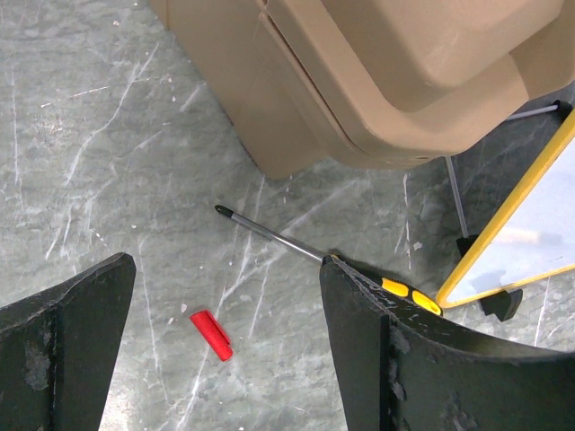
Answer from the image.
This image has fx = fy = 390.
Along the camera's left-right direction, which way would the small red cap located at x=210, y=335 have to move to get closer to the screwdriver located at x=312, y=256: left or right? Right
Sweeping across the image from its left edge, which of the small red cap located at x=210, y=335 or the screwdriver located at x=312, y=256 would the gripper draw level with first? The small red cap
